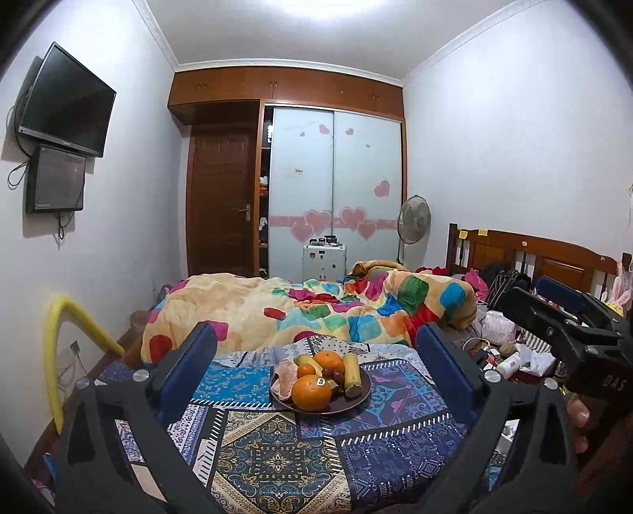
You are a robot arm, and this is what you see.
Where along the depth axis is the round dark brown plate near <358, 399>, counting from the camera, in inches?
15 in
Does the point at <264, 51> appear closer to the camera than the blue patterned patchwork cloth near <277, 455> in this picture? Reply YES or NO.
NO
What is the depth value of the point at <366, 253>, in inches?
96 in
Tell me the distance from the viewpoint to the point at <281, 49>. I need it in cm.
171 cm
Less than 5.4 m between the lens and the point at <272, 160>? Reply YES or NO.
YES
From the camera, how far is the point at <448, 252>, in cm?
176 cm
